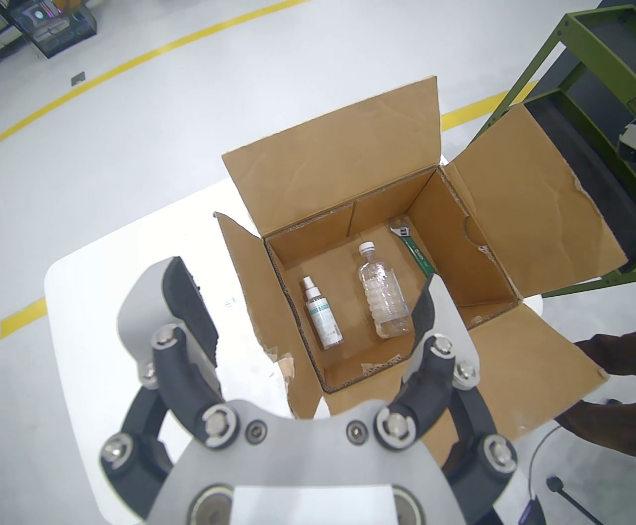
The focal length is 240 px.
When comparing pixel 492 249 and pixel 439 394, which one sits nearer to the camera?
pixel 439 394

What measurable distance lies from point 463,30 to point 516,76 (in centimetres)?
50.4

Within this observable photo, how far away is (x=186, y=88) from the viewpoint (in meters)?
1.426

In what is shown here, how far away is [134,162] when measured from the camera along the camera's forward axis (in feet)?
4.290

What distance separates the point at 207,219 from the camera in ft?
1.794

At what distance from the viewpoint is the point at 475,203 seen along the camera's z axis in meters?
0.345

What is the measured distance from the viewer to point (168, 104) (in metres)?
1.400

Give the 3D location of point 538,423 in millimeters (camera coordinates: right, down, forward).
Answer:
(224, 155, 209)

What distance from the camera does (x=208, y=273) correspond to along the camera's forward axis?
1.694 ft

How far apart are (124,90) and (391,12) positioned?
1.910 metres

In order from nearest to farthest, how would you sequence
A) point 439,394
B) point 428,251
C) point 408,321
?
1. point 439,394
2. point 408,321
3. point 428,251

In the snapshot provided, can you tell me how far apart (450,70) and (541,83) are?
2.442ft

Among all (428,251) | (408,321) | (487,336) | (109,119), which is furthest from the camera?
(109,119)

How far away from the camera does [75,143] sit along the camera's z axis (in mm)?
1366

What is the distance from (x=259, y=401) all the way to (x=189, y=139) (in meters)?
1.445

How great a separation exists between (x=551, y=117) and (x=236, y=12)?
2077mm

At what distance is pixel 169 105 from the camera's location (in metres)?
1.396

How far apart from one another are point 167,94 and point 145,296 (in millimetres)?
1909

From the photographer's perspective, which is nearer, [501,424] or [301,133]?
[501,424]

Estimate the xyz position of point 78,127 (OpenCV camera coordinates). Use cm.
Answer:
(-149.3, -88.7, 139.9)

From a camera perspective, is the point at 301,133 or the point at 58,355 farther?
the point at 58,355

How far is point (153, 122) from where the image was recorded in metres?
1.372

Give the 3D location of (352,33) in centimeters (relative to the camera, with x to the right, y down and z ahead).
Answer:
(28.3, -154.4, 148.9)
